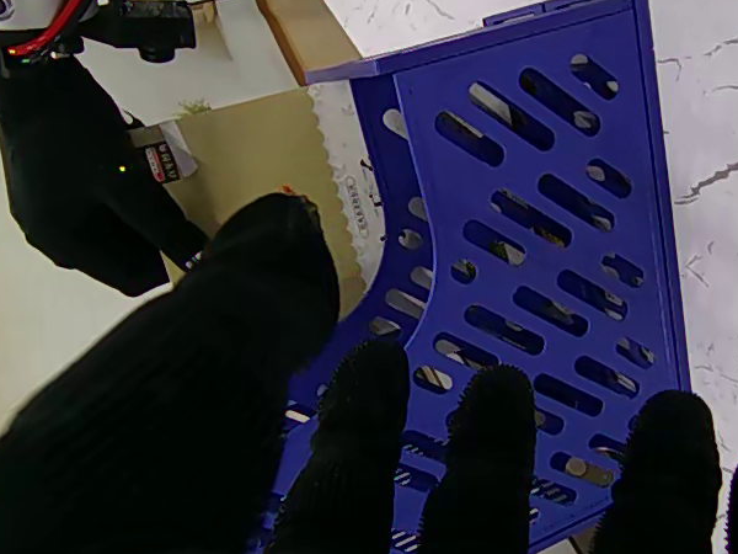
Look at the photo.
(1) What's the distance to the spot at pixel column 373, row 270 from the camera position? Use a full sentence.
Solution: The depth of the spot at pixel column 373, row 270 is 38.7 cm.
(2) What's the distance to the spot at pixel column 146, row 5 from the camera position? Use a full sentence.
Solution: The depth of the spot at pixel column 146, row 5 is 35.8 cm.
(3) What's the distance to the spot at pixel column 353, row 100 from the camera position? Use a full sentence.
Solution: The depth of the spot at pixel column 353, row 100 is 36.1 cm.
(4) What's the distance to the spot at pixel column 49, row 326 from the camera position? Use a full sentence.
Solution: The depth of the spot at pixel column 49, row 326 is 79.0 cm.
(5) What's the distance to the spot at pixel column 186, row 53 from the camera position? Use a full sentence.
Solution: The depth of the spot at pixel column 186, row 53 is 112.7 cm.
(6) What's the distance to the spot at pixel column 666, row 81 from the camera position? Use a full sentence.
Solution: The depth of the spot at pixel column 666, row 81 is 29.1 cm.
